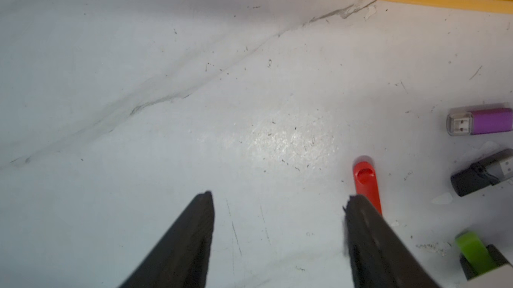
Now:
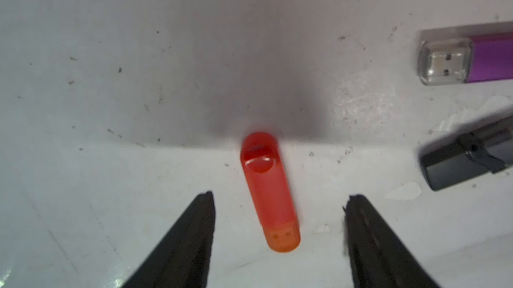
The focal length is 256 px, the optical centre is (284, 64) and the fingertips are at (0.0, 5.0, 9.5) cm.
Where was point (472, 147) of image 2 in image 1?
[479, 170]
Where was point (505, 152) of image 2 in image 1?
[498, 173]
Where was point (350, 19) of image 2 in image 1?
[411, 103]
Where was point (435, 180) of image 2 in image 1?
[460, 189]
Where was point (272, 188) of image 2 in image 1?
[370, 193]
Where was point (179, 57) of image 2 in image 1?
[326, 121]
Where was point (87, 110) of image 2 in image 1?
[274, 149]
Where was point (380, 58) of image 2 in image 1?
[427, 121]
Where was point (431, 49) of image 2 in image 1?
[452, 117]
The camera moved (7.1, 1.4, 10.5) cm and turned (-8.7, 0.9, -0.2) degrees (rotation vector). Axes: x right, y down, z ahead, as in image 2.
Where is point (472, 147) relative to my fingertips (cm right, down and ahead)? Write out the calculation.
Same point in image 1: (479, 170)
Lens distortion: small, but non-square pixels can throw off triangulation
Estimated depth ≈ 11.0 cm
Right of the camera ≈ 8.1 cm
Down from the camera ≈ 3.4 cm
Offset = (right, down, depth) − fingertips = (8.1, 3.4, 11.0) − (0.0, 5.0, 9.5) = (8.1, -1.6, 1.5) cm
Is that point where the fingertips would close? no
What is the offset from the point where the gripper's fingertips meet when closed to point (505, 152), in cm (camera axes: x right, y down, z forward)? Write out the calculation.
Same point in image 1: (498, 173)
Lens distortion: small, but non-square pixels can throw off triangulation
Estimated depth ≈ 10.8 cm
Right of the camera ≈ 9.3 cm
Down from the camera ≈ 3.5 cm
Offset = (right, down, depth) − fingertips = (9.3, 3.5, 10.8) − (0.0, 5.0, 9.5) = (9.3, -1.5, 1.3) cm
Is that point where the fingertips would close? no
